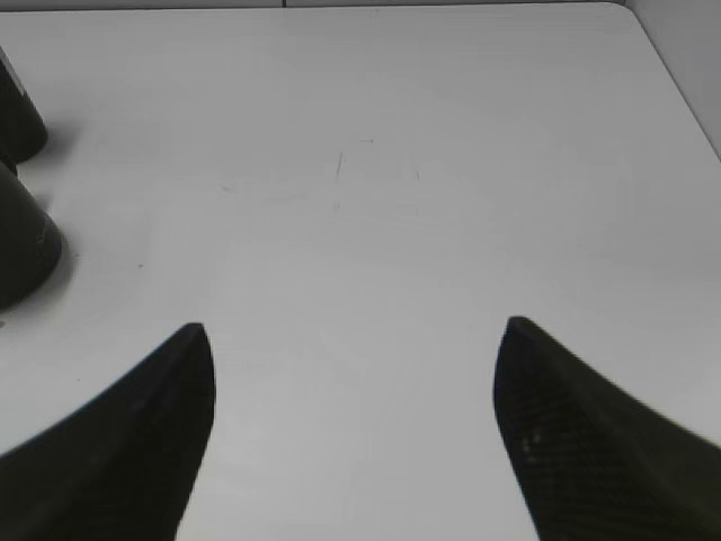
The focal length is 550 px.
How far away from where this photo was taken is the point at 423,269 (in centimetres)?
39.9

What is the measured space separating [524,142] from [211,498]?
1.195 ft

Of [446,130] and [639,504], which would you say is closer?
[639,504]

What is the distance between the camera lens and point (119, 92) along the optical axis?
1.751 feet

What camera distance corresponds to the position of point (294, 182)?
45.6 cm

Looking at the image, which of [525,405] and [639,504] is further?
[525,405]

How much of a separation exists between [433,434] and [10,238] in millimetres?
289

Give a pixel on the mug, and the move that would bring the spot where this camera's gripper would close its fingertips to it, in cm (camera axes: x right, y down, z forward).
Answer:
(20, 237), offset (-21.9, -3.4, 23.8)

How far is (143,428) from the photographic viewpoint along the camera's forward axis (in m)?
0.084

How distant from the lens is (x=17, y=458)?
71 mm

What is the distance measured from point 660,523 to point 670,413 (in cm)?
31.4

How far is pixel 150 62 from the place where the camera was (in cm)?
56.4

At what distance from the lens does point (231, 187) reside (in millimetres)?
453

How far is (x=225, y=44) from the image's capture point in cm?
58.3

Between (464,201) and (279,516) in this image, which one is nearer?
(279,516)

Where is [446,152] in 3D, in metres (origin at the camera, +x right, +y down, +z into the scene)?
(0.072, -0.083, 0.474)

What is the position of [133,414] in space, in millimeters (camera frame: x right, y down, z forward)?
(-34, 24, 83)

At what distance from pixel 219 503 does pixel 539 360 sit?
26.3 centimetres
